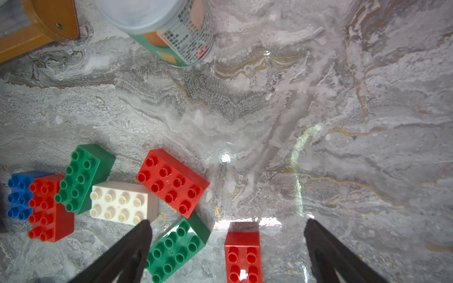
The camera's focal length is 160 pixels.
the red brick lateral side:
right
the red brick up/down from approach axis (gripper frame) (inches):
down by 2.4
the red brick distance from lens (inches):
5.5
